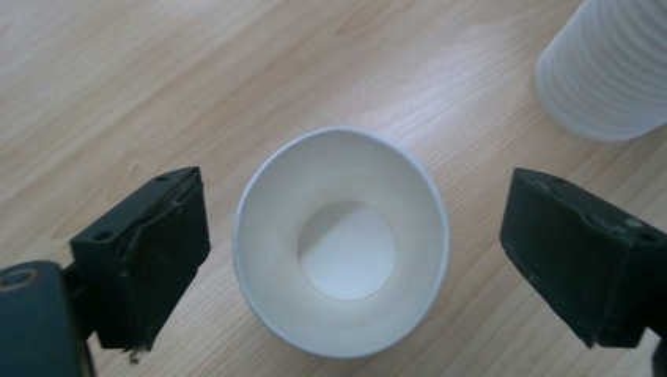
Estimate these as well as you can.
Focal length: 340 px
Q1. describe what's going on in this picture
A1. the camera is looking down at a light wood-grain surface with a white, round, open container between two dark gripper fingers. another white object with ridged sides is partly visible in the top right corner.

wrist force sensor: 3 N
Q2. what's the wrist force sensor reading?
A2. the wrist force sensor reads 3 N.

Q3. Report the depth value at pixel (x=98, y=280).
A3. Approximately 6.4 cm.

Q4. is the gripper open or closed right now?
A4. open

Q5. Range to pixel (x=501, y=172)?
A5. Approximately 19.2 cm.

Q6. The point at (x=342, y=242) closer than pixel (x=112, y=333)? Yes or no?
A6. No.

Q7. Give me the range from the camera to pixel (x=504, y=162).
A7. Approximately 19.3 cm.

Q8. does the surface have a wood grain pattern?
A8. yes, it has a light wood grain pattern.

